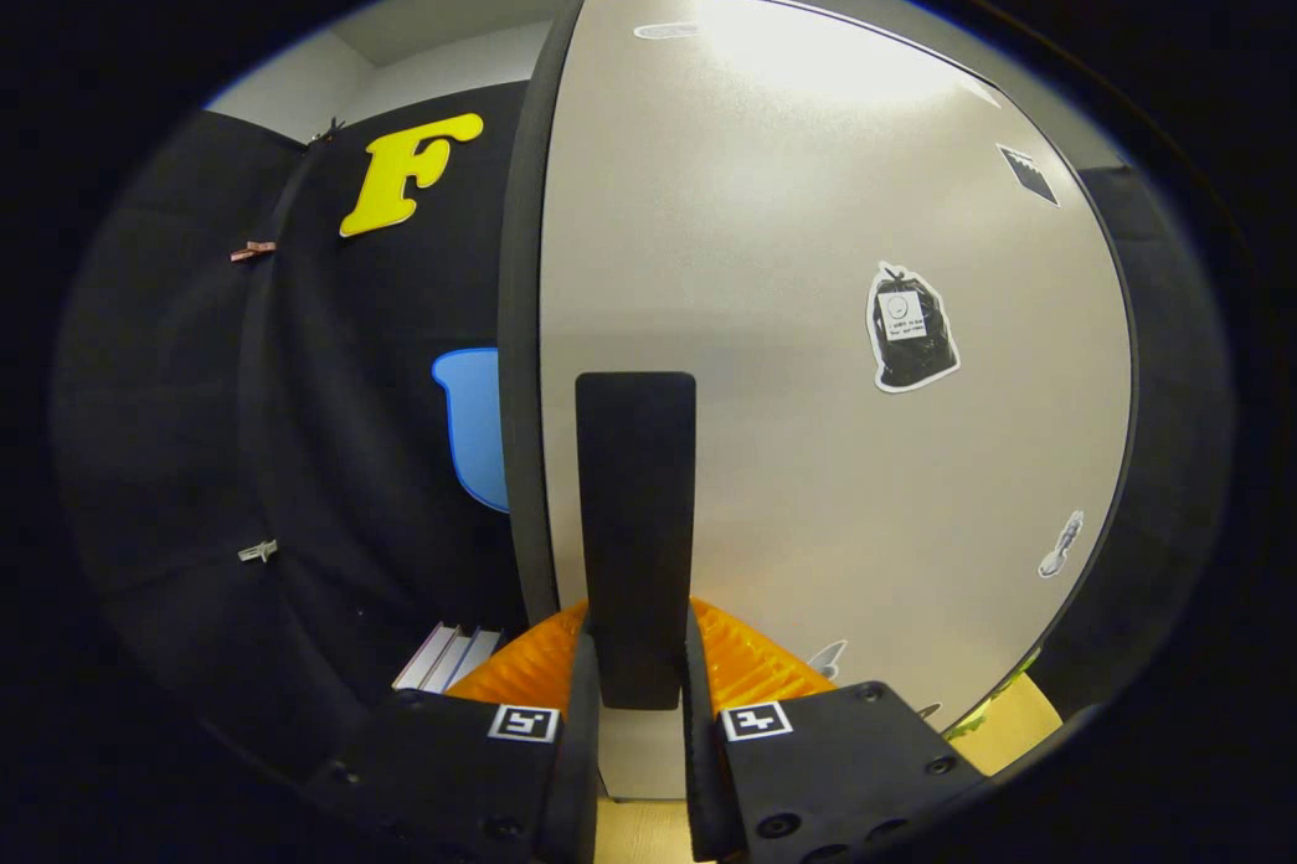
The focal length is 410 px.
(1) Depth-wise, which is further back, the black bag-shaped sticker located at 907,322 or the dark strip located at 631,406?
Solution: The black bag-shaped sticker
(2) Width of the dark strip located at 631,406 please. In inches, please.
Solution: 1.1 inches
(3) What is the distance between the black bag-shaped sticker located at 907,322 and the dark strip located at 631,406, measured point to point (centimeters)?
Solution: 11.0 centimeters
